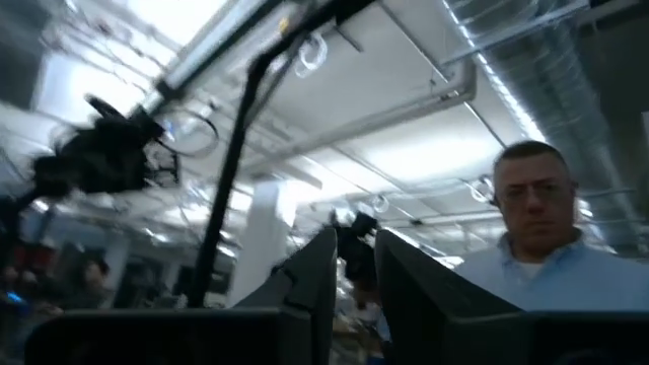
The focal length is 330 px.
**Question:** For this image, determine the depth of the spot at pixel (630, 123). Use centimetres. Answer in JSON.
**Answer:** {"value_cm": 215.8}

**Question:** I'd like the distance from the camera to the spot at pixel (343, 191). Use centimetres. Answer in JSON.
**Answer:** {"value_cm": 378.5}

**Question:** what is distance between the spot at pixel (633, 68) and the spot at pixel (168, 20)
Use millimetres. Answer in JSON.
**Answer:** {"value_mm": 2839}

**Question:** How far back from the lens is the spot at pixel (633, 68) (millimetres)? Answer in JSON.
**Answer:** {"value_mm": 1879}

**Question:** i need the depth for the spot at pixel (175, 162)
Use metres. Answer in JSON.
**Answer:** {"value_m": 0.527}

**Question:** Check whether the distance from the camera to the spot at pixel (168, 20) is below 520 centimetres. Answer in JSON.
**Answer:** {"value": true}

